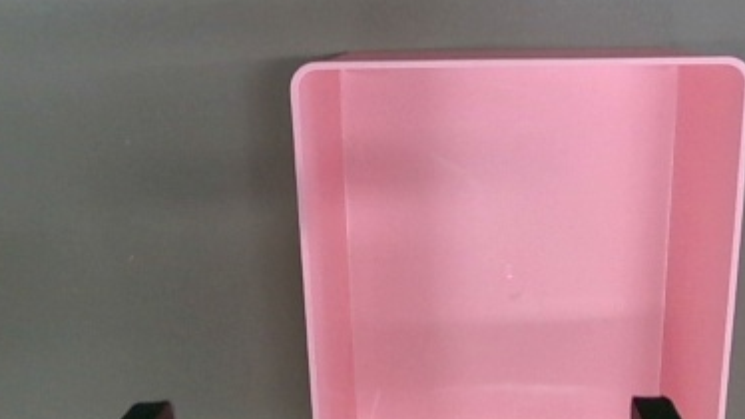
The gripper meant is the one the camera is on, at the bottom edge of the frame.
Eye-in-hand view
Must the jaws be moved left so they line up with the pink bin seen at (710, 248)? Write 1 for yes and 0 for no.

0

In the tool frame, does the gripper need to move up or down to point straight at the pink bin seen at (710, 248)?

Down

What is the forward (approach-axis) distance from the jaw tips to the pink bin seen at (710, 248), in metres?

Roughly 0.288 metres

